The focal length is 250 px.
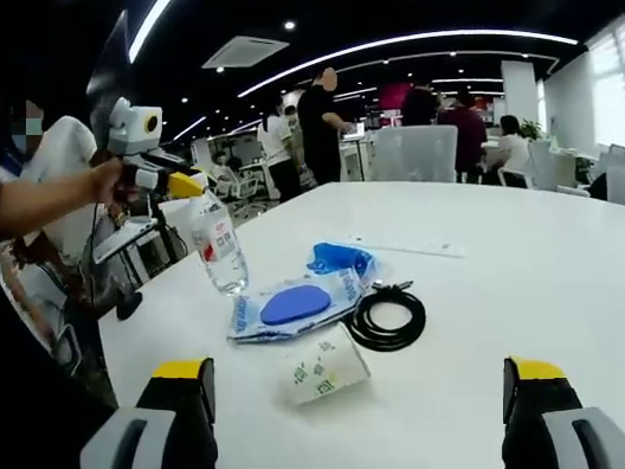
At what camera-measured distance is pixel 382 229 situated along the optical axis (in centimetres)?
64.1

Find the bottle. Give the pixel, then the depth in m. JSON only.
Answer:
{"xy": [219, 245], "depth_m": 0.315}

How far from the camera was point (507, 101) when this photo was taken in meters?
3.79

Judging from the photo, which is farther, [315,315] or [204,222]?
[315,315]

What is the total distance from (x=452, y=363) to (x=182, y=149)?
674.0cm

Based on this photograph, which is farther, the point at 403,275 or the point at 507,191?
the point at 507,191

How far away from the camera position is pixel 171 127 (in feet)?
17.25

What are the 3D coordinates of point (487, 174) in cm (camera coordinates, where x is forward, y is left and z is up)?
(219.5, -185.4, 69.3)

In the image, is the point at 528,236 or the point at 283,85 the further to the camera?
the point at 283,85

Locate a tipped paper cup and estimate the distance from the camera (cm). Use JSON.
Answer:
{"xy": [323, 371], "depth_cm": 21.8}

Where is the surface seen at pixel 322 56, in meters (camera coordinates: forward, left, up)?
(4.044, -0.042, 3.503)

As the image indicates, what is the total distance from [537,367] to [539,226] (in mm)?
622

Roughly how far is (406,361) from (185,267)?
67.1 cm

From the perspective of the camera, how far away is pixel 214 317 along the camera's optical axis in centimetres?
43.0

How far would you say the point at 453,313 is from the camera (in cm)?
30.8

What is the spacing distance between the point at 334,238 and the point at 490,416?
53.6cm

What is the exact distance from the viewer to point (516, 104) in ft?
11.97

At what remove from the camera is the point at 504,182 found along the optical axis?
189.2 cm

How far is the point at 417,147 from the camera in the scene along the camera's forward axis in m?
1.12
